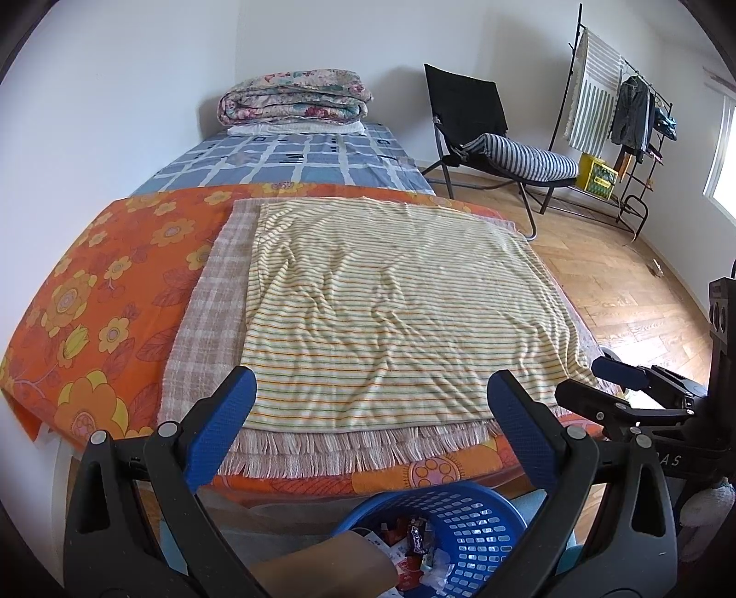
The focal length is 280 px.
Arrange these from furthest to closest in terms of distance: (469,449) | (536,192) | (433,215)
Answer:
(536,192)
(433,215)
(469,449)

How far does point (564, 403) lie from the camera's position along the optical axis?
0.136m

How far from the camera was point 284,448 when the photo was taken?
0.231 m

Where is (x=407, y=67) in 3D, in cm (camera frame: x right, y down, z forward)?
(24.3, -142.1, 138.9)

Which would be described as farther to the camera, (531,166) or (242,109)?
(242,109)

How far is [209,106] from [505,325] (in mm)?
1620

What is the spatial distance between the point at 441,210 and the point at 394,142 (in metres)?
0.779

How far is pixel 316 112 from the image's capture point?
1.138 m

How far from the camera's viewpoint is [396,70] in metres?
1.402

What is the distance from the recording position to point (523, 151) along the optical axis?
35.77 inches

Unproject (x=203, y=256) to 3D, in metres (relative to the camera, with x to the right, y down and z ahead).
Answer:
(-0.277, -0.056, 0.416)

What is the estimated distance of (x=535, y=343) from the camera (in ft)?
1.174

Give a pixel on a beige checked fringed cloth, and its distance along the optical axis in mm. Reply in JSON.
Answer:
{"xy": [206, 322], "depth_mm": 317}

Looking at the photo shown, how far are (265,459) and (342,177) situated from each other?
0.733 metres

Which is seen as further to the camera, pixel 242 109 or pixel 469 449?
pixel 242 109

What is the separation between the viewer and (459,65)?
136.4cm

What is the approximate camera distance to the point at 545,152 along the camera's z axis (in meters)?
0.931

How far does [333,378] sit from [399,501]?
234 millimetres

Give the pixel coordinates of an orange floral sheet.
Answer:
[106, 295]
